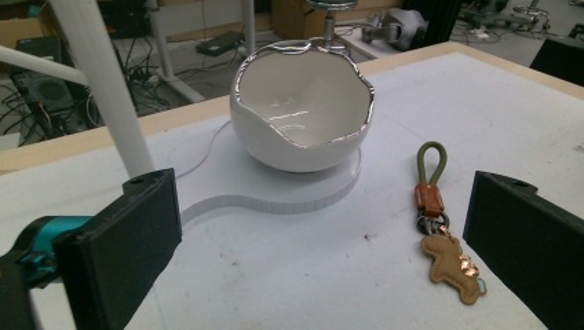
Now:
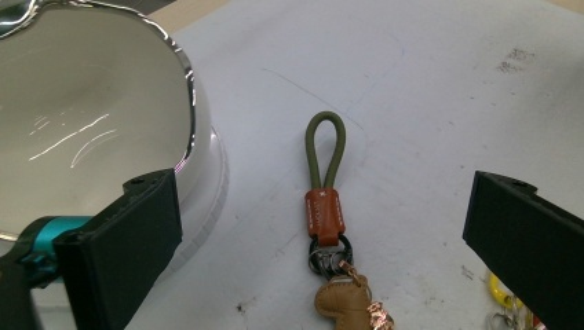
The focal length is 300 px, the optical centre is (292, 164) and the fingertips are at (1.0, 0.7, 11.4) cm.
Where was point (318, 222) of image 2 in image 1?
[425, 200]
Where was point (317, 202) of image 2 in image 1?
[424, 190]
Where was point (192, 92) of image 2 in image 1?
[371, 102]
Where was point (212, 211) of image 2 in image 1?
[349, 183]
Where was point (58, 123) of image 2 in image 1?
[282, 106]
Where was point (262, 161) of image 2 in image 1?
[384, 165]
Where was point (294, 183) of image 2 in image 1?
[406, 181]
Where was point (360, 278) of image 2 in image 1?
[454, 239]
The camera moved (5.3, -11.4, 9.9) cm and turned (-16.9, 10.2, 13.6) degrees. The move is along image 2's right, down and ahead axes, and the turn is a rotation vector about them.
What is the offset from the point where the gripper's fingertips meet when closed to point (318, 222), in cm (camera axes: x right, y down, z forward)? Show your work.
Same point in image 1: (425, 200)
Lens distortion: small
Without the rotation = (425, 200) rotated by (16.9, -10.2, -13.6) degrees = (362, 87)
Shift in y = 87 - 222 = -135 px
Pixels from centre = 87 - 164 = -77 px
Depth = (focal length * move down - pixels from centre * move ahead) / shift = (300 * (-11.4) - (-77) * 9.9) / (-135) = (-3420 - (-762.3)) / (-135) = -2657.7 / (-135) = 19.7 cm
Right of the camera = (x - centre x) * depth / focal length = (318 - 292) * 19.7 / 300 = 1.7 cm
Down from the camera = (y - centre y) * depth / focal length = (222 - 164) * 19.7 / 300 = 3.8 cm
Offset = (right, down, depth) - fingertips = (1.7, 3.8, 19.7) - (1.0, 0.7, 11.4) = (0.7, 3.1, 8.3) cm
Would closing now pinch that exact spot? no
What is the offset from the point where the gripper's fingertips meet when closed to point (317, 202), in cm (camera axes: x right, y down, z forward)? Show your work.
Same point in image 1: (424, 190)
Lens distortion: small
Without the rotation = (424, 190) rotated by (16.9, -10.2, -13.6) degrees = (359, 77)
Shift in y = 77 - 202 = -125 px
Pixels from centre = 77 - 164 = -87 px
Depth = (focal length * move down - pixels from centre * move ahead) / shift = (300 * (-11.4) - (-87) * 9.9) / (-125) = (-3420 - (-861.3)) / (-125) = -2558.7 / (-125) = 20.5 cm
Right of the camera = (x - centre x) * depth / focal length = (317 - 292) * 20.5 / 300 = 1.7 cm
Down from the camera = (y - centre y) * depth / focal length = (202 - 164) * 20.5 / 300 = 2.6 cm
Offset = (right, down, depth) - fingertips = (1.7, 2.6, 20.5) - (1.0, 0.7, 11.4) = (0.7, 1.9, 9.1) cm
Would closing now pinch that exact spot? no
